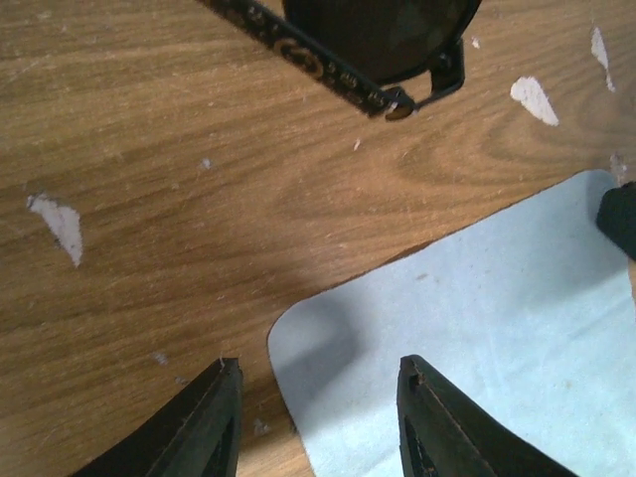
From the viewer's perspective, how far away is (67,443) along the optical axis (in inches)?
3.37

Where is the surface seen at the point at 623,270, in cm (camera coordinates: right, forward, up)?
(11.6, 14.6, -1.1)

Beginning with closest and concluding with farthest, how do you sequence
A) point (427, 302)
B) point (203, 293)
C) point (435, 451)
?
point (435, 451) → point (203, 293) → point (427, 302)

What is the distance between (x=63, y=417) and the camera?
8.5 cm

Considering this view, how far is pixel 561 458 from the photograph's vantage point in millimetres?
143

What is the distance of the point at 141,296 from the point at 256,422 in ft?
0.144

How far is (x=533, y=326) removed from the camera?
0.132 metres

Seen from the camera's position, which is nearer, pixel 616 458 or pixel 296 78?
pixel 296 78

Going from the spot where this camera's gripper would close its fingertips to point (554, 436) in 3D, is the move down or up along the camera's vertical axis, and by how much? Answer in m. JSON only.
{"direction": "down", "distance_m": 0.037}

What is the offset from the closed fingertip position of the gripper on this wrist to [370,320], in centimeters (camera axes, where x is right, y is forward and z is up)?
(1.4, 1.4, 1.2)

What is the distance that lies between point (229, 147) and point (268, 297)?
38 mm

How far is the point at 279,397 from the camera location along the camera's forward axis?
0.102 metres

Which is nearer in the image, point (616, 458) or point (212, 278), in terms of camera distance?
point (212, 278)

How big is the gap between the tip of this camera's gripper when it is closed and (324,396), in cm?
1.4

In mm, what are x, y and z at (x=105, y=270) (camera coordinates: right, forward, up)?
(-46, 85, -6)

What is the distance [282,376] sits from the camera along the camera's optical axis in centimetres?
10.2

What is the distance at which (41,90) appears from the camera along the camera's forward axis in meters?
0.078

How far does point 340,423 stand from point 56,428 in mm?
69

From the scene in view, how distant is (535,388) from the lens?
0.135m

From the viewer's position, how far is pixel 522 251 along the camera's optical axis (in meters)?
0.127

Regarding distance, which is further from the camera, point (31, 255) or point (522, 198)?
point (522, 198)

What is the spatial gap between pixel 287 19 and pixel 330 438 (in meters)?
0.110

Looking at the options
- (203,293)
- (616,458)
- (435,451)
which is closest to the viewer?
(435,451)

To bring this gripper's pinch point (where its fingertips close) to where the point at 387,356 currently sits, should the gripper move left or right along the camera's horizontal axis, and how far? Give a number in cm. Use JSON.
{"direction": "right", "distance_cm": 2.0}

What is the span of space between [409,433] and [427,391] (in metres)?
0.021

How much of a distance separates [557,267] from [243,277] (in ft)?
0.354

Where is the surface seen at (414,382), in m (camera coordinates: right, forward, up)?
(0.021, 0.083, -0.030)
